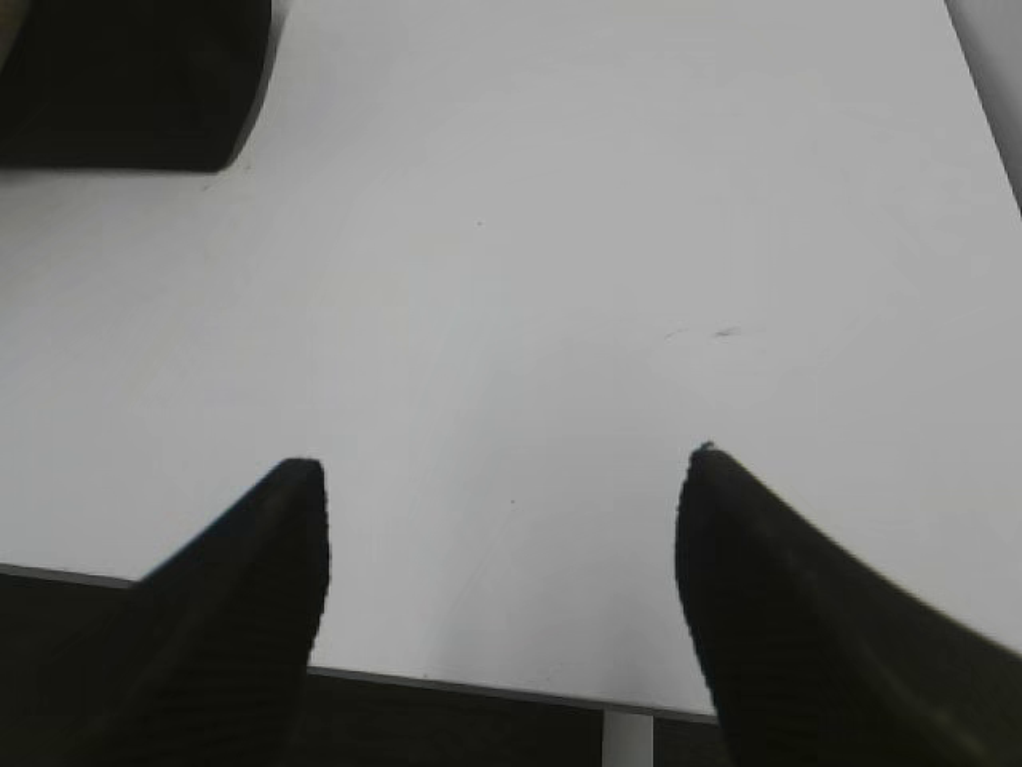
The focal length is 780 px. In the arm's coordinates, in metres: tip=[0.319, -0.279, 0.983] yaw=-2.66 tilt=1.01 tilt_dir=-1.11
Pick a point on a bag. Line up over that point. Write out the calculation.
Bag: pixel (136, 80)
Going straight down, the gripper lands at: (481, 727)
Gap right in the image ≈ -0.174 m
Gap up in the image ≈ 0.292 m
Image right, in the arm's axes = (cos(yaw), sin(yaw)) = (cos(-2.66), sin(-2.66)) = (-0.886, -0.463)
Image up, in the arm's axes = (-sin(yaw), cos(yaw)) = (0.463, -0.886)
Move = gap right · image right + gap up · image up = -0.174 · (-0.886, -0.463) + 0.292 · (0.463, -0.886) = (0.289, -0.178) m
Goal = tip + move = (0.319, -0.279) + (0.289, -0.178) = (0.608, -0.457) m
Distance to move = √(0.289² + (-0.178)²) = 0.339 m
Lined up before the move (within 0.02 m)? 0.339 ≥ 0.02, so no
